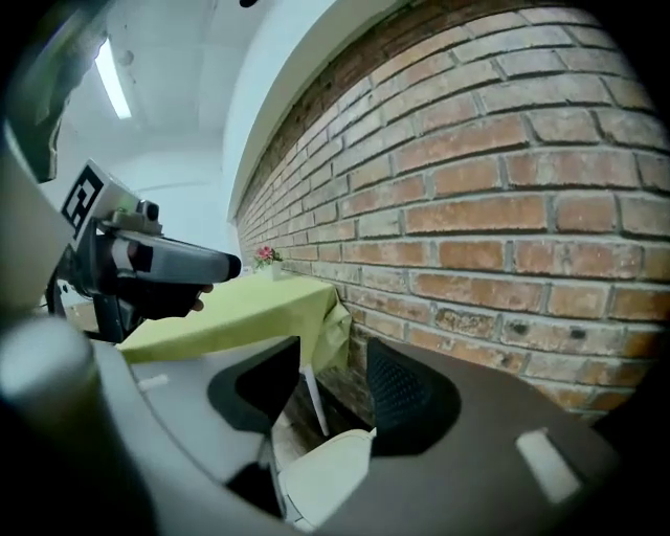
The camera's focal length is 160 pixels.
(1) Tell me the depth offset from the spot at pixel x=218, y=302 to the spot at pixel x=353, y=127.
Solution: Approximately -10.2 cm.
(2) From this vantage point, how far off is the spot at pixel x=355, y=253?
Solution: Approximately 39.7 cm.
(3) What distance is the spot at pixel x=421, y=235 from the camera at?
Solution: Approximately 26.2 cm.
